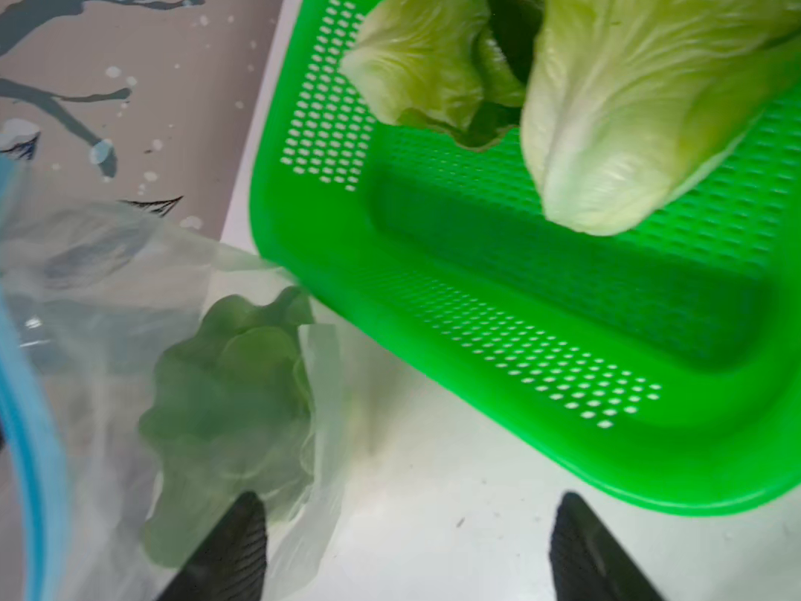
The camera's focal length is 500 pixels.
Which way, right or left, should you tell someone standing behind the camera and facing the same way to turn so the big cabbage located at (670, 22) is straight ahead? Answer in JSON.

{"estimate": "right"}

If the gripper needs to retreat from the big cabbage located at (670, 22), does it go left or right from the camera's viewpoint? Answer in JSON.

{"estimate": "left"}

